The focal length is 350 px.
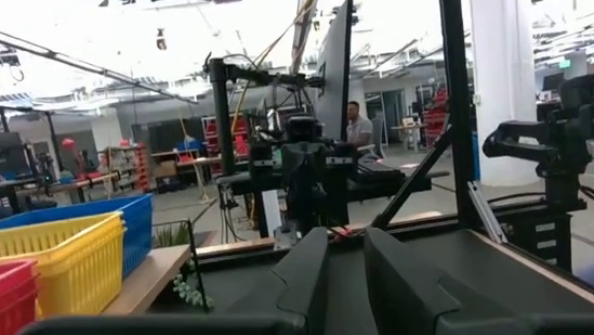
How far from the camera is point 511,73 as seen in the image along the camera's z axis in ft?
10.62

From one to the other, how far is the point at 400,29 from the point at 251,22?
180.1cm

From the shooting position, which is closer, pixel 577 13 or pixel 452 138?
pixel 452 138

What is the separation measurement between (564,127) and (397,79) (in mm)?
3763

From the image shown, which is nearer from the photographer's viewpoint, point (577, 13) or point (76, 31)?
point (577, 13)

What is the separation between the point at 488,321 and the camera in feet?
0.14

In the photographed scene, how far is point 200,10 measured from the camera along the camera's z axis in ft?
14.19

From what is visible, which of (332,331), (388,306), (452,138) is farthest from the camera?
(452,138)

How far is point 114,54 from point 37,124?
1214 millimetres

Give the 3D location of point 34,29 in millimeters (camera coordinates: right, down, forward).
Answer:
(-2913, -1522, 4073)

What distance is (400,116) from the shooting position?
172.44 inches

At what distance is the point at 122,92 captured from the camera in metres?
4.59

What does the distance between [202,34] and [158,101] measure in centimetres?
102.0

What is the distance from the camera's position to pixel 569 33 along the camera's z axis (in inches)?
146.35

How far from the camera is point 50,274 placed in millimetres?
249

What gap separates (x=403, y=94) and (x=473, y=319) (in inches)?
180.11

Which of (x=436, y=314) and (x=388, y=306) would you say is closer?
(x=436, y=314)

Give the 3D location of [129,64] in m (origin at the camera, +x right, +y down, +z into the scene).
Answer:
(-2.069, -1.269, 4.478)

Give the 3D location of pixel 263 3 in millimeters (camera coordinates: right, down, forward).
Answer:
(-387, -1922, 4216)

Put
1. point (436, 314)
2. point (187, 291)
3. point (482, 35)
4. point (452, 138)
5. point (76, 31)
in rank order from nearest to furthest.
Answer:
point (436, 314) → point (187, 291) → point (452, 138) → point (482, 35) → point (76, 31)

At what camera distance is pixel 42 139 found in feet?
14.06

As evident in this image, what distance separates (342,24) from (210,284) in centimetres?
77.2

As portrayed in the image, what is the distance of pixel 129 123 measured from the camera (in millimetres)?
4667
